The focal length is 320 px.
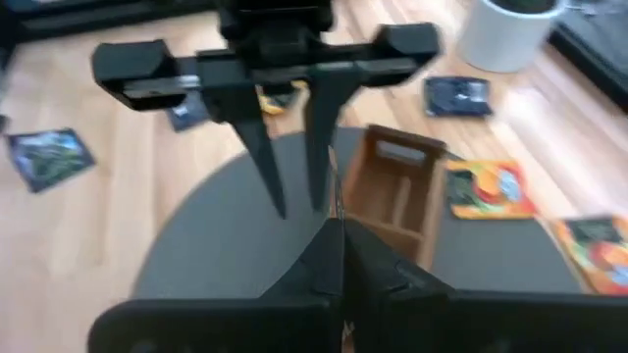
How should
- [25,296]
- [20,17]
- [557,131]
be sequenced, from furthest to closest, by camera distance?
[20,17] → [557,131] → [25,296]

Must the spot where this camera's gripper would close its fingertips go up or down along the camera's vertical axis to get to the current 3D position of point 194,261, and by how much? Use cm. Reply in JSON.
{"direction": "down", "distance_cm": 5.5}

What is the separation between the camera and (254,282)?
0.894 ft

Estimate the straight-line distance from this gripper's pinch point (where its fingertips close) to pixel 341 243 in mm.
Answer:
26

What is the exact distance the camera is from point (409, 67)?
0.194 metres

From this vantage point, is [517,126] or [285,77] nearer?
[285,77]

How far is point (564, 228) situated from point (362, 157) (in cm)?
19.8

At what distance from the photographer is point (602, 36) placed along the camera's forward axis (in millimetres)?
418

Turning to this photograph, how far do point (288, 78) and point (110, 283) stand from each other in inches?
9.42

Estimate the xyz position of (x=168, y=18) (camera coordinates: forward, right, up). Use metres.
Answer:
(0.487, -0.221, 0.248)

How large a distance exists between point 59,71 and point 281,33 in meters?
0.425

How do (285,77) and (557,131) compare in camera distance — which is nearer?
(285,77)

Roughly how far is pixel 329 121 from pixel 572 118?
0.340m

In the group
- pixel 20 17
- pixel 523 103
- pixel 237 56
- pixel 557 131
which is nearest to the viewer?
pixel 237 56

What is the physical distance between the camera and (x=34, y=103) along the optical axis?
15.72 inches

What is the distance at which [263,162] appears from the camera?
0.175 metres

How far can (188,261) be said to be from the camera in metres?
0.284

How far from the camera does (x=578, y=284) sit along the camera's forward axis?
262 millimetres

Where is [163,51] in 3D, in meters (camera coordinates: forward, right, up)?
(0.155, -0.072, 0.062)

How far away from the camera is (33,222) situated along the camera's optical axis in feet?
1.019

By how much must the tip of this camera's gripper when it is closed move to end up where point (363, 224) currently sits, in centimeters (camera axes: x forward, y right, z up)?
(13.9, 3.0, -1.7)

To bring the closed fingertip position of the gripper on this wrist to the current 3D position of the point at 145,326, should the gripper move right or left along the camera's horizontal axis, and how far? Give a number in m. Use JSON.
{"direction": "left", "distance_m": 0.029}

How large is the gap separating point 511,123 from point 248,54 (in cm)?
32.0

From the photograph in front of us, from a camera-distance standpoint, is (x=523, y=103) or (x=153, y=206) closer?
(x=153, y=206)

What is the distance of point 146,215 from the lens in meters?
0.310

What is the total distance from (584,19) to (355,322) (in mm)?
570

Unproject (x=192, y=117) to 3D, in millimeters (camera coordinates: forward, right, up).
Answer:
(367, -137, 71)
